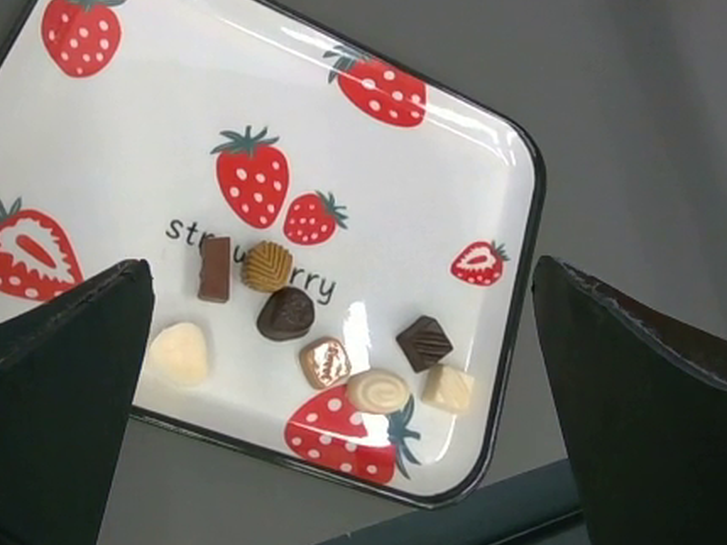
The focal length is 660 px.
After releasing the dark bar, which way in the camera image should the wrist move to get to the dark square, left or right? Right
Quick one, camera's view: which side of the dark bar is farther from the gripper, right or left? Left
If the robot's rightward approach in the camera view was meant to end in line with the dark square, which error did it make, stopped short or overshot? Stopped short
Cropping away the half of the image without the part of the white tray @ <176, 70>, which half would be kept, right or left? Left
